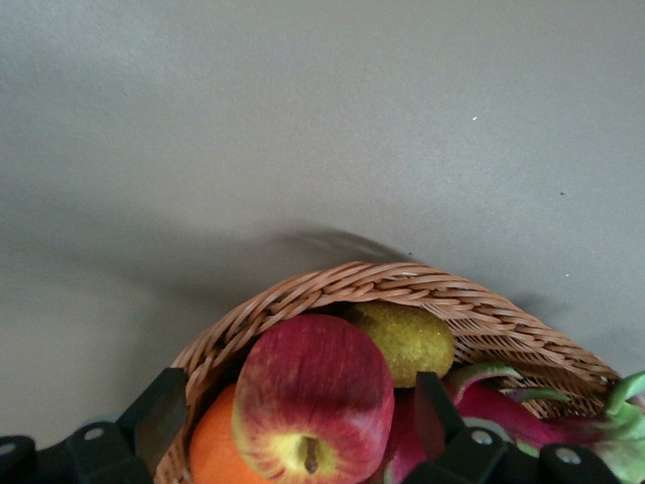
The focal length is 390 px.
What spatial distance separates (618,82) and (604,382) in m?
0.187

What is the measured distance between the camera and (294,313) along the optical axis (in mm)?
188

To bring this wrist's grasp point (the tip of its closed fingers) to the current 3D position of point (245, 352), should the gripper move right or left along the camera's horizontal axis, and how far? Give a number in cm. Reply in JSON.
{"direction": "left", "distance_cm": 3.2}

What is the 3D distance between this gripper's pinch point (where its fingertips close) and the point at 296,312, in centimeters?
3.9

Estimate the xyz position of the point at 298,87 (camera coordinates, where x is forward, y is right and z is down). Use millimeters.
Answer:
(221, -15, -90)

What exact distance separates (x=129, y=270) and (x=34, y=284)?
5.5 cm

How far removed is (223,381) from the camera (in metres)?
0.213

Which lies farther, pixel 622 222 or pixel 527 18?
pixel 622 222

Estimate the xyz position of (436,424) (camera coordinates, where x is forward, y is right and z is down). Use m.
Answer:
(0.121, 0.035, 0.055)

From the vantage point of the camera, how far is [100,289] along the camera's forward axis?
0.237 m

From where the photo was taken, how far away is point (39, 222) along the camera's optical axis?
0.728 feet

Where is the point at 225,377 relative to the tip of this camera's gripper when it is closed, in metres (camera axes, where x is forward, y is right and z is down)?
(0.048, -0.045, 0.009)

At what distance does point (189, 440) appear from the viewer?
21.3cm

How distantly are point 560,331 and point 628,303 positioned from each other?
56mm

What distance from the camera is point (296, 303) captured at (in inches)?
7.42

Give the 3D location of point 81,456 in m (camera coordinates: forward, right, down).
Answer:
(0.095, -0.060, 0.051)

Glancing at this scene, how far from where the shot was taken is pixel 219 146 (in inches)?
8.82

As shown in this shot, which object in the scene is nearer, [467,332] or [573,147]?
[467,332]

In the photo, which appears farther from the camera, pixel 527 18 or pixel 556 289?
pixel 556 289

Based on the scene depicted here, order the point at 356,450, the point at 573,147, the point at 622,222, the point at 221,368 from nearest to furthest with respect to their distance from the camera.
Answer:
1. the point at 356,450
2. the point at 221,368
3. the point at 573,147
4. the point at 622,222

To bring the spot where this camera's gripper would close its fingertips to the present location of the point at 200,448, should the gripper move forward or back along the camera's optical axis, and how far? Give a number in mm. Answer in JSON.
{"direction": "forward", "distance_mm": 34}

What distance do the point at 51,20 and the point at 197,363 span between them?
7.40 inches

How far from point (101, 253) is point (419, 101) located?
21.0 cm

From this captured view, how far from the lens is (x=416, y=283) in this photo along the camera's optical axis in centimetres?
19.8

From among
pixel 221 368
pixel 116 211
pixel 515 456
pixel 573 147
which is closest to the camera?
pixel 515 456

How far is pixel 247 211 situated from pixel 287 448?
0.439 feet

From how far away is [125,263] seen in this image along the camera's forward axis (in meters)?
0.235
